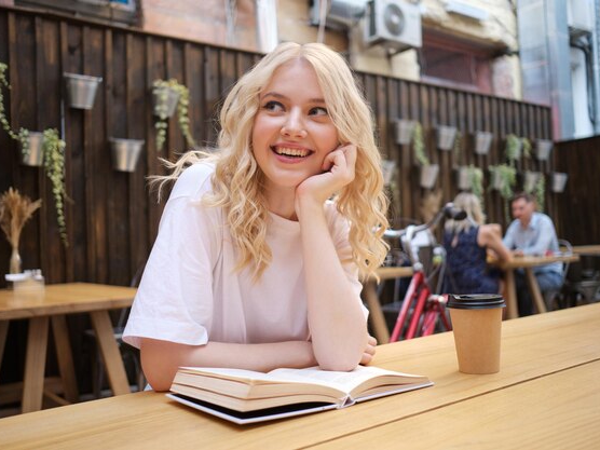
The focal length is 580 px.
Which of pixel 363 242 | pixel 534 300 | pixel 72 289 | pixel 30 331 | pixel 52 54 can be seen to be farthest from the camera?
pixel 534 300

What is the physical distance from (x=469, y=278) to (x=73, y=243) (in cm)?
283

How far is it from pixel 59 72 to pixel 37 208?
97 cm

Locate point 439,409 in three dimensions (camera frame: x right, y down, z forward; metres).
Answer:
(0.21, 0.27, 0.87)

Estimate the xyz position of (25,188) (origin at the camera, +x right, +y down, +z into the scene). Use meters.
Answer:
(-1.83, -0.24, 3.87)

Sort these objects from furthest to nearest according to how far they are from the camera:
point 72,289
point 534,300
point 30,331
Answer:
point 534,300
point 72,289
point 30,331

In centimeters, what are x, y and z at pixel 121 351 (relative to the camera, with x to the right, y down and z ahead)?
(-105, 75, 343)

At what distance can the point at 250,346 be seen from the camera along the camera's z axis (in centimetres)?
119

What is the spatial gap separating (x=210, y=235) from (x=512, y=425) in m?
0.73

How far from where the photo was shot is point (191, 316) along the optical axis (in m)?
1.17

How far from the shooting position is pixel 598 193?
7.58m

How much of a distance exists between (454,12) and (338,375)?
7279 millimetres

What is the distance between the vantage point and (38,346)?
268 centimetres

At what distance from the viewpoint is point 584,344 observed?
128 cm

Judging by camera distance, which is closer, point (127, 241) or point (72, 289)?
point (72, 289)

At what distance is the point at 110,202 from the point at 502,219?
4.70 metres

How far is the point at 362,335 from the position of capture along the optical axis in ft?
4.02

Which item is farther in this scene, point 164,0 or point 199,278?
point 164,0

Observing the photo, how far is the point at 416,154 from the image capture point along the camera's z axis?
244 inches

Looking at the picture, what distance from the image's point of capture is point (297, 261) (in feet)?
4.56

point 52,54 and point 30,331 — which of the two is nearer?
point 30,331

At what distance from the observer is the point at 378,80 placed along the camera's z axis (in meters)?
6.04

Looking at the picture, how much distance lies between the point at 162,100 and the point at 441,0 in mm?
4435
